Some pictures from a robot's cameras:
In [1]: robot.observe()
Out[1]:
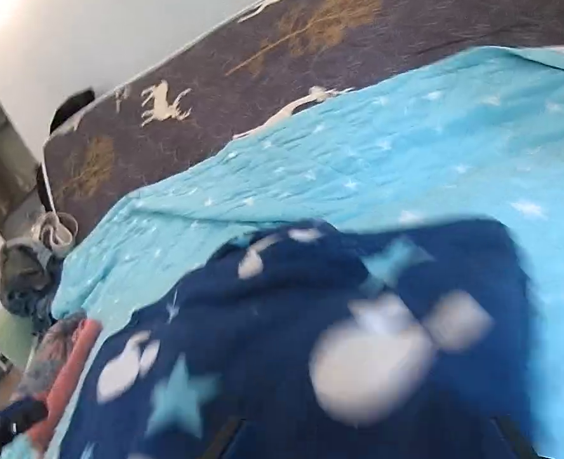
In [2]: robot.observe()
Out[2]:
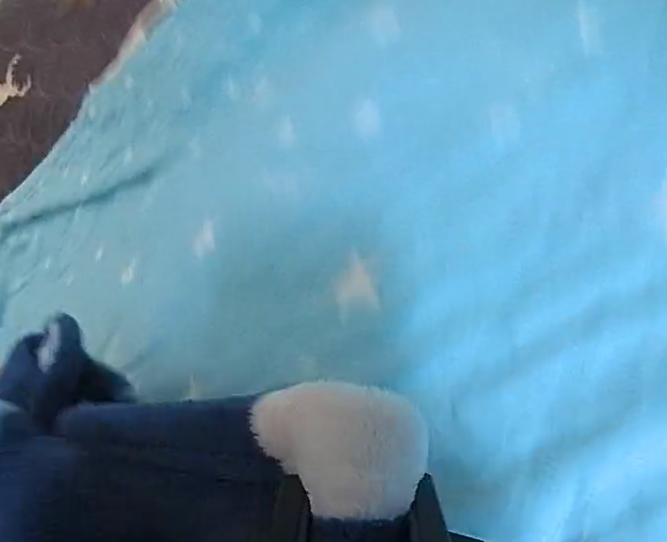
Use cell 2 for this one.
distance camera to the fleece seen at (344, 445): 115 mm
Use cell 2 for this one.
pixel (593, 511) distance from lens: 143 mm
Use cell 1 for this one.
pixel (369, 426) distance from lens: 160 mm
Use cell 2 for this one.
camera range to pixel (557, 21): 296 mm
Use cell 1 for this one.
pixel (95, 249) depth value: 1066 mm
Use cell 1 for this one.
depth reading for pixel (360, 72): 728 mm
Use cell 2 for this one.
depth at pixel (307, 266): 289 mm
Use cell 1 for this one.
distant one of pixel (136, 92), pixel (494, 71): pixel (136, 92)
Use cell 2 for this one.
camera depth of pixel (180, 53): 734 mm
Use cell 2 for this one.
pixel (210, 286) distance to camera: 343 mm
